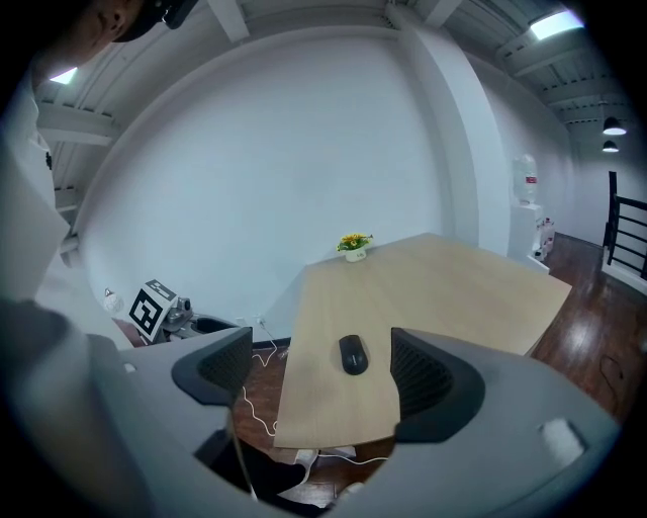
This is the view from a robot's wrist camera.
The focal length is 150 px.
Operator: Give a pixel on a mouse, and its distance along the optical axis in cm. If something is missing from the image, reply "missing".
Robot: <353, 354>, 31.8 cm
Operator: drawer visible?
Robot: nope
